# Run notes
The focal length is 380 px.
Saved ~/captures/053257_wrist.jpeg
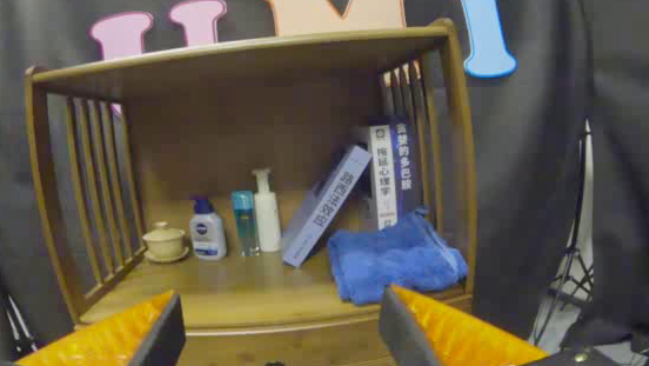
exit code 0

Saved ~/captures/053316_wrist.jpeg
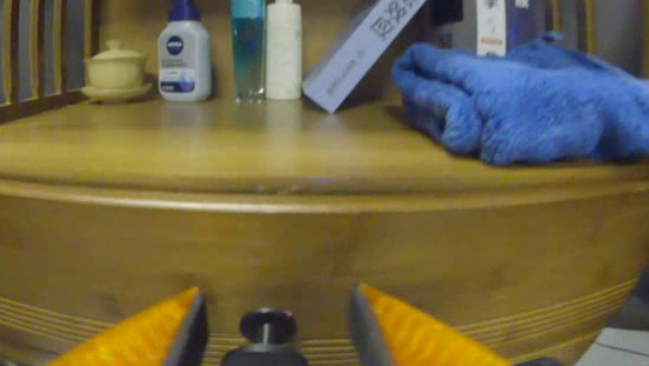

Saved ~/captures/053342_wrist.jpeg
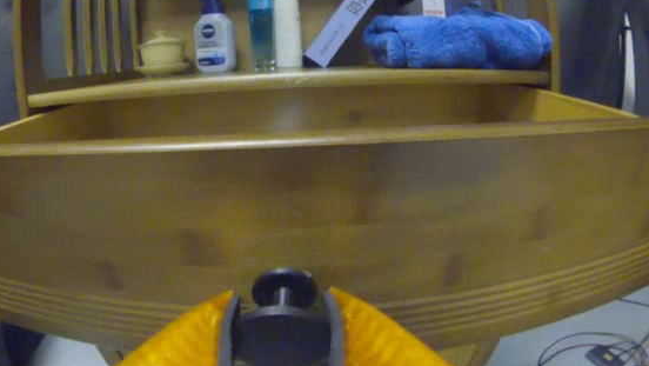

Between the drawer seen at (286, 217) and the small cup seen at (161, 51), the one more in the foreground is the drawer.
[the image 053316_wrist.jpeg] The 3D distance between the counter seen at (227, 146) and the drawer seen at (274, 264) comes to 9 cm.
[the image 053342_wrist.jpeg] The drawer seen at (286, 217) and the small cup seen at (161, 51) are 51 cm apart.
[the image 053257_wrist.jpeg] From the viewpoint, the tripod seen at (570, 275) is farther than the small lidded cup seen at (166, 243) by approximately 54 cm.
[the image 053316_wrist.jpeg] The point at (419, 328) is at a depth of 12 cm.
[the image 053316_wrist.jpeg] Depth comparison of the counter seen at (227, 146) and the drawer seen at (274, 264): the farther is the counter.
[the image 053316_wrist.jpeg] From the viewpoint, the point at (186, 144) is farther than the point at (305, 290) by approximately 5 cm.
